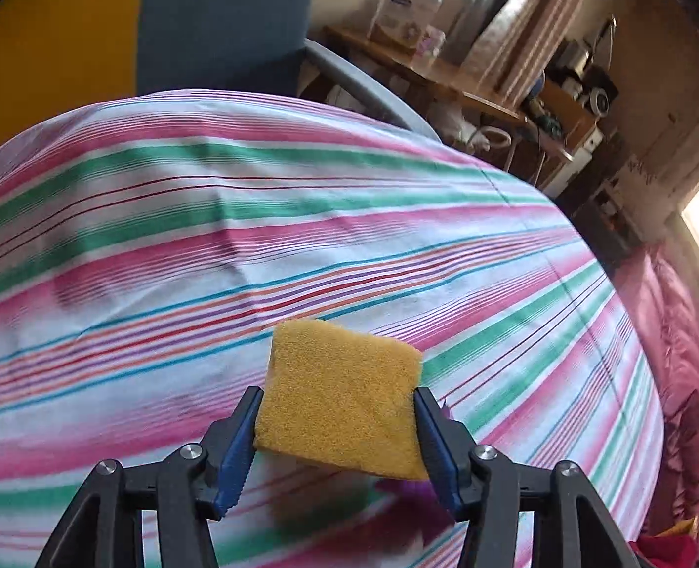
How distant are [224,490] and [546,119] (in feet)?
5.383

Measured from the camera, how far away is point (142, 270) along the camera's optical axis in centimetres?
14.0

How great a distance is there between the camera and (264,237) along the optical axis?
0.594ft

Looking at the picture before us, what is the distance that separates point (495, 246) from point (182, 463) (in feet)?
0.955

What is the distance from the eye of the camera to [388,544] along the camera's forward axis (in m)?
0.109

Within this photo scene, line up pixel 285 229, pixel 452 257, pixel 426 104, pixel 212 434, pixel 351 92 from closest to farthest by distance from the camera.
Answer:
pixel 212 434 → pixel 285 229 → pixel 452 257 → pixel 351 92 → pixel 426 104

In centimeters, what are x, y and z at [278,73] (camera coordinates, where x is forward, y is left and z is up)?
(55.6, 15.2, 48.4)

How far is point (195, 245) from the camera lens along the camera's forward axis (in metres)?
0.158

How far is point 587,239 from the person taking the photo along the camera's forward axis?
1820mm

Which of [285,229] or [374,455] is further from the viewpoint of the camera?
[285,229]

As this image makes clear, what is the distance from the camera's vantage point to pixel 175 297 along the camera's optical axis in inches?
5.63

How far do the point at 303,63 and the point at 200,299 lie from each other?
2.214 feet

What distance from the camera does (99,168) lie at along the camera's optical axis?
12.4cm

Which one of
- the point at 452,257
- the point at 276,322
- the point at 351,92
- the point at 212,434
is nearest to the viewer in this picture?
the point at 212,434

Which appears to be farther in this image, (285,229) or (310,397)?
(285,229)

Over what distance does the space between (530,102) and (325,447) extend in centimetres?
165.2

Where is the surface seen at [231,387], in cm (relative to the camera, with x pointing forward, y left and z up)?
(13.1, 5.6, -4.9)

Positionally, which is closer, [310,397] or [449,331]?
[310,397]

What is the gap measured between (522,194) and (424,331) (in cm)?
32.9

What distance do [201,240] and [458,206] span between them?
23.5cm

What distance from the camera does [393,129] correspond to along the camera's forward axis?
298 mm

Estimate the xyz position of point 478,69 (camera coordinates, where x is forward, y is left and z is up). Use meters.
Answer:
(0.965, -0.549, 0.922)

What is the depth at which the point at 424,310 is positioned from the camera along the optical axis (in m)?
0.195
